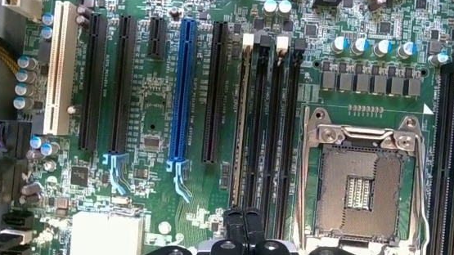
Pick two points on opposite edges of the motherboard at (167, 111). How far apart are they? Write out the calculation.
True size ≈ 27.4 cm
Endpoints: (18, 115), (437, 106)
Apparent size = √((437 − 18)² + (115 − 106)²) = 419 px
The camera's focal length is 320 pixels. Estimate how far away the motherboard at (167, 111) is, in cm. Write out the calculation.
Depth = focal length × true size / apparent size = 320 × 27.4 / 419 = 20.9 cm
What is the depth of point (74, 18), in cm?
20.8
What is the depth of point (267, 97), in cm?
20.6
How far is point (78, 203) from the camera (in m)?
0.216
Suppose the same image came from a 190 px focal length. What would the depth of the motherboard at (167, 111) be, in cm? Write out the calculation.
Depth = focal length × true size / apparent size = 190 × 27.4 / 419 = 12.4 cm
